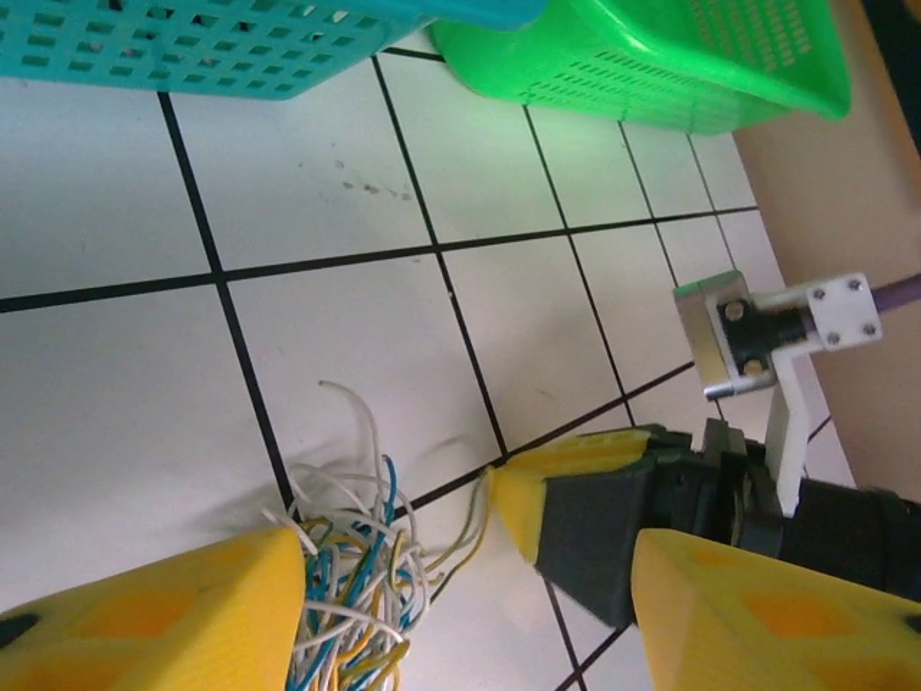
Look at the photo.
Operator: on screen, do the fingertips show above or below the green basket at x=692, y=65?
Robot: below
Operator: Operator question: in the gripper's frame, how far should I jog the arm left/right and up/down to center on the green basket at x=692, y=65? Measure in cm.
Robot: right by 10.2, up by 7.4
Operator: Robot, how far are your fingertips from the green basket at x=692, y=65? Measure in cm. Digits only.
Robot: 24.7
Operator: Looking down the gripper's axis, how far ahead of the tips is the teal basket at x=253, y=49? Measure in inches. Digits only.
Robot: 4.9
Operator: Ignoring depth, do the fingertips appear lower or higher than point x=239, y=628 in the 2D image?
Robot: higher
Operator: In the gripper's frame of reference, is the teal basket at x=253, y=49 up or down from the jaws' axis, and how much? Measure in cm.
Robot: up by 7.7
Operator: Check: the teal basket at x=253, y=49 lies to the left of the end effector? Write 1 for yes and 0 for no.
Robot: 1
